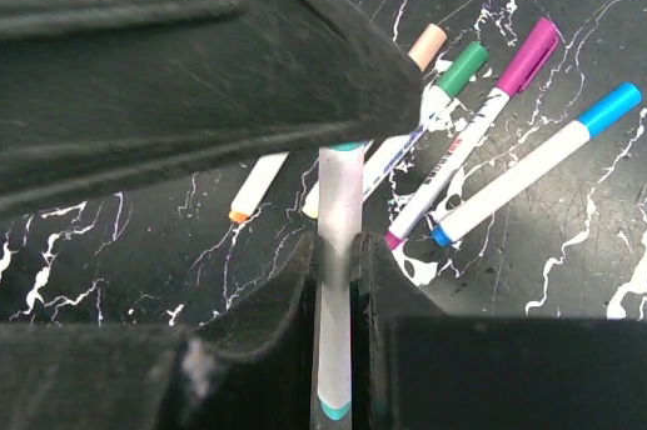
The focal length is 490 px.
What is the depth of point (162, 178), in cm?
7.5
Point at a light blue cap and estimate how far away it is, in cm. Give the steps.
Position in the image: (626, 96)
Opposite edges: (586, 127), (637, 88)
Size in pixels = √((637 - 586)² + (127 - 88)²) = 64 px
Physical size ≈ 3.0 cm
Depth = focal length · physical size / size in pixels = 490 · 3.0 / 64 = 23.0 cm
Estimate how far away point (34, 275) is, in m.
0.322
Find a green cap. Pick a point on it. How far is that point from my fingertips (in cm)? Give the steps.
Where the fingertips would meet: pixel (343, 241), depth ≈ 14.9 cm
Green cap: pixel (473, 56), depth ≈ 25.3 cm
Ahead = object depth - fingertip depth = 25.3 - 14.9 = 10.4 cm
Right of the fingertips ≈ 6.1 cm
Down from the fingertips ≈ -8.3 cm
Total distance = √(ahead² + right² + down²) = √(10.4² + 6.1² + (-8.3)²) = 14.6 cm
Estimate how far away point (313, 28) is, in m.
0.075
